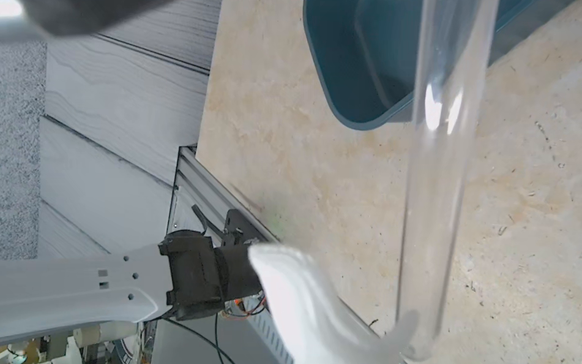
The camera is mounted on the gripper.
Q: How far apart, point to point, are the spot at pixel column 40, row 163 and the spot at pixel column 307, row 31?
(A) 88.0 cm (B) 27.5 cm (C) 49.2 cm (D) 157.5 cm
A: C
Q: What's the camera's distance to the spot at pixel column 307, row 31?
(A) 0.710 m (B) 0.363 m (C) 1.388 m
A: B
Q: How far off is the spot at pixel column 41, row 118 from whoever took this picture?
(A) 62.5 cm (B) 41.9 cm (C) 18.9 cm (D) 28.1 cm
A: A
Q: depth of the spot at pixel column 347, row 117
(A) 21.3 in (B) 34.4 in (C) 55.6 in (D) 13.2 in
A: D
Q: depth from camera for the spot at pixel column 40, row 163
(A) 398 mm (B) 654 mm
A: B
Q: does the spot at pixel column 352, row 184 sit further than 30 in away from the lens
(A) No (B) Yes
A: A
